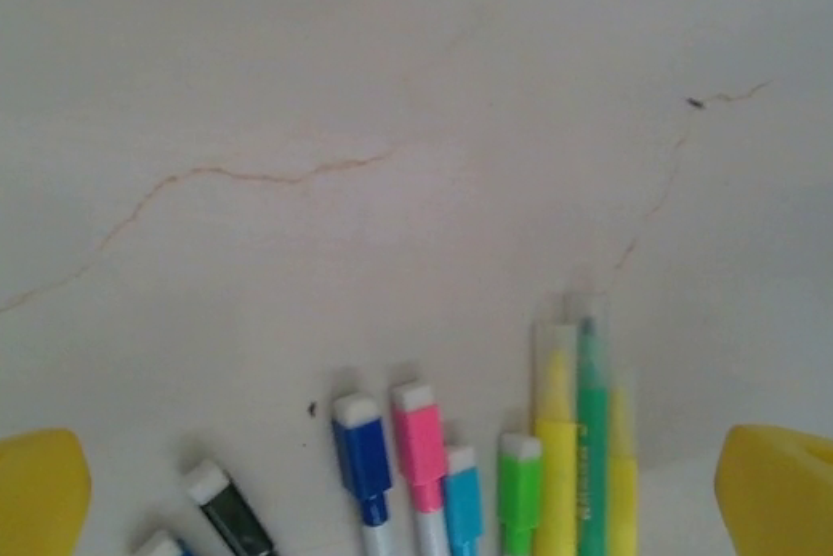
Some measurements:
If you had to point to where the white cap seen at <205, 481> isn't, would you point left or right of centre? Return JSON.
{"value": "right"}
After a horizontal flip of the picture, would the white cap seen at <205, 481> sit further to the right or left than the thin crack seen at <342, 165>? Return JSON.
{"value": "right"}
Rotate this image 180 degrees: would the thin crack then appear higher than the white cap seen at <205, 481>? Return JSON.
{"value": "no"}
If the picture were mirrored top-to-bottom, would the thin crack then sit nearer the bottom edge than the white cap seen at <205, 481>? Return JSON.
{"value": "yes"}
